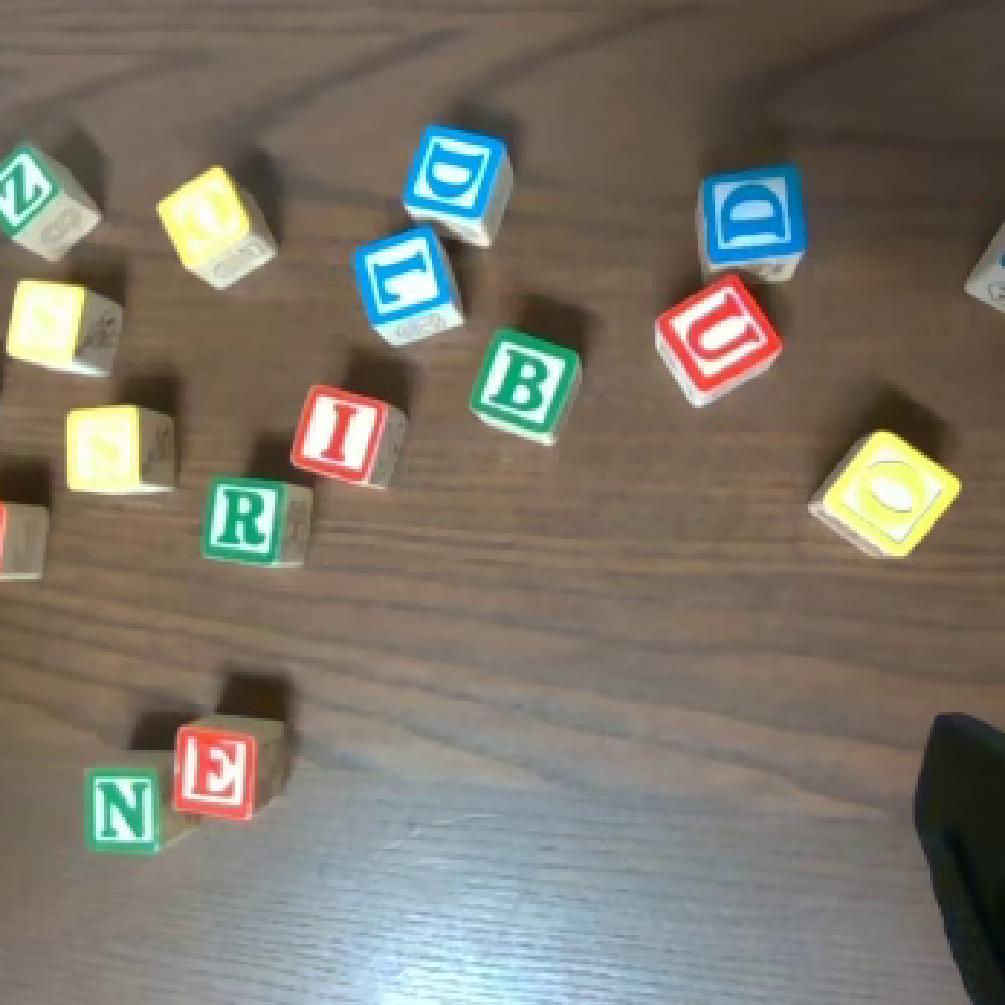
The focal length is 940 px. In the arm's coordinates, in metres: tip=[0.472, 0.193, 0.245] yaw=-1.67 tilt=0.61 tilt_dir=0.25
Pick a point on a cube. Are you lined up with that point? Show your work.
Cube: pixel (887, 496)
Spot straight below the gripper: (575, 676)
Gap right in the image ≈ 0.098 m
Gap up in the image ≈ 0.058 m
Image right, in the arm's axes = (cos(yaw), sin(yaw)) = (cos(-1.67), sin(-1.67)) = (-0.099, -0.995)
Image up, in the arm's axes = (-sin(yaw), cos(yaw)) = (0.995, -0.099)
Move = gap right * image right + gap up * image up = 0.098 * (-0.099, -0.995) + 0.058 * (0.995, -0.099) = (0.048, -0.103) m
Goal = tip + move = (0.472, 0.193) + (0.048, -0.103) = (0.520, 0.090) m
Length of the move = sqrt(0.048^2 + (-0.103)^2) = 0.114 m
Lined up (within 0.02 m)? 0.114 >= 0.02, so no
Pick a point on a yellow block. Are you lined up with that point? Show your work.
Yellow block: pixel (204, 212)
Spot straight below the gripper: (575, 676)
Gap right in the image ≈ -0.131 m
Gap up in the image ≈ 0.169 m
Image right, in the arm's axes = (cos(yaw), sin(yaw)) = (cos(-1.67), sin(-1.67)) = (-0.099, -0.995)
Image up, in the arm's axes = (-sin(yaw), cos(yaw)) = (0.995, -0.099)
Move = gap right * image right + gap up * image up = -0.131 * (-0.099, -0.995) + 0.169 * (0.995, -0.099) = (0.181, 0.114) m
Goal = tip + move = (0.472, 0.193) + (0.181, 0.114) = (0.653, 0.307) m
Length of the move = sqrt(0.181^2 + 0.114^2) = 0.214 m
Lined up (within 0.02 m)? 0.214 >= 0.02, so no
